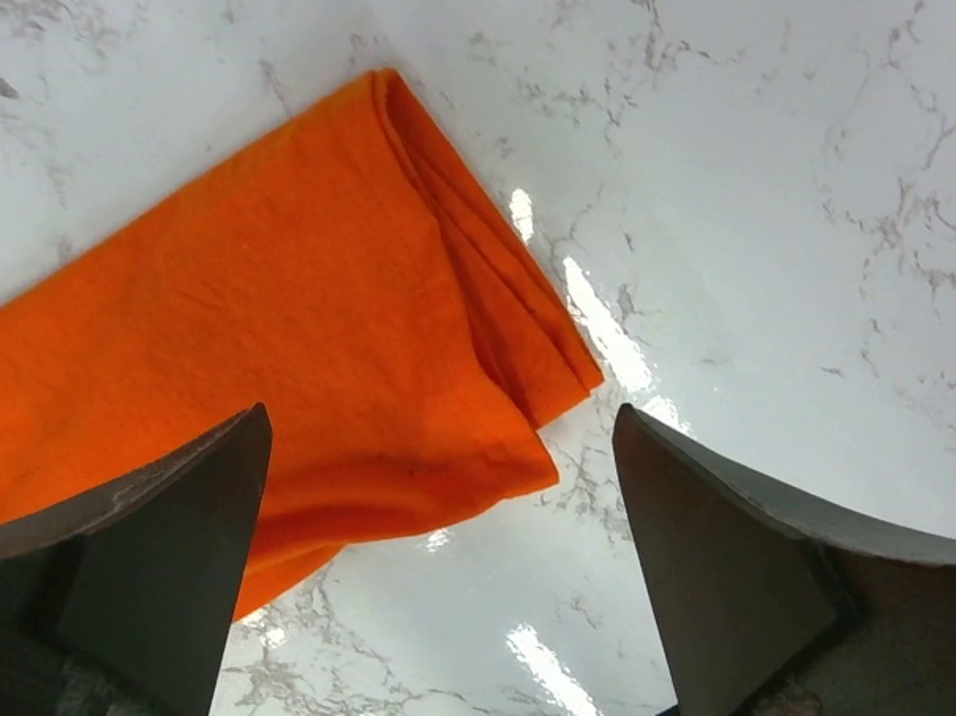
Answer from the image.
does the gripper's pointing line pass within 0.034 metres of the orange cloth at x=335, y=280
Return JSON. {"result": false}
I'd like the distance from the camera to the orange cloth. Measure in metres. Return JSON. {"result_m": 0.220}
